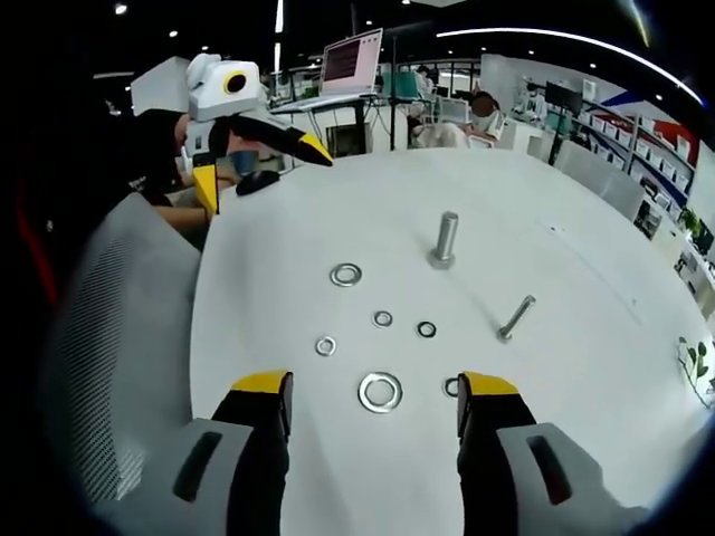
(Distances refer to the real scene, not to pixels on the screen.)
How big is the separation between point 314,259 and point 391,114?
6.005 ft

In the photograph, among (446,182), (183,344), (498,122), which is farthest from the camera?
(498,122)

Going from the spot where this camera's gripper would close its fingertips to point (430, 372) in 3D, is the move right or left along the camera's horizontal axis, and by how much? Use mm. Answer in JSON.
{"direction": "right", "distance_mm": 50}

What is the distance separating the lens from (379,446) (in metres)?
0.139

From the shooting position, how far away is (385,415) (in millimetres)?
156

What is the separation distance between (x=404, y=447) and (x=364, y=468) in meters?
0.033

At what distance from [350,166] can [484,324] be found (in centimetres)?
46.7

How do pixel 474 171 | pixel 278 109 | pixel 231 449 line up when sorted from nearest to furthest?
pixel 231 449
pixel 474 171
pixel 278 109

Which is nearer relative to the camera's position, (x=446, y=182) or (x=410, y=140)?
(x=446, y=182)

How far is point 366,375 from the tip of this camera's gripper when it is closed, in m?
0.061

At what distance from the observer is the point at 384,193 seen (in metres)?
0.413

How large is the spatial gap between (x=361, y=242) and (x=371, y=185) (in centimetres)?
18.4

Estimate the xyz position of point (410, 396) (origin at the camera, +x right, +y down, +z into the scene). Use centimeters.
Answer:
(3.5, 9.8, 16.6)

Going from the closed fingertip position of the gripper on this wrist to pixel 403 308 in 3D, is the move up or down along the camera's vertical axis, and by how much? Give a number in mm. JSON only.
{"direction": "up", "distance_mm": 26}

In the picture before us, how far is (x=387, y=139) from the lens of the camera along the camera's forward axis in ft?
5.998

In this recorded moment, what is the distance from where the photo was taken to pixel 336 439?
0.143m

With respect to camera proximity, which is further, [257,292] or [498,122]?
[498,122]

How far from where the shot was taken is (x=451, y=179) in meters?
0.468

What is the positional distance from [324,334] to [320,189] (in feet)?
1.054

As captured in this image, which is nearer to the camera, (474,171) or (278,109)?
(474,171)

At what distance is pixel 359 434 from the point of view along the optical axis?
0.145m

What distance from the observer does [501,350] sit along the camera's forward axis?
0.188 meters

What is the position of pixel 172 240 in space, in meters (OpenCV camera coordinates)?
(-0.282, -0.046, 0.257)

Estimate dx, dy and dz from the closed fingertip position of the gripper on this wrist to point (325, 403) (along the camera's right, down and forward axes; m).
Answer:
(-0.036, 0.041, 0.038)

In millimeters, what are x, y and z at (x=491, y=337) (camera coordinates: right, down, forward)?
(119, 63, 198)

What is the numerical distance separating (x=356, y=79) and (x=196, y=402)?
0.855 m

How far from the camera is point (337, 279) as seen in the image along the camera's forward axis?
0.855 feet
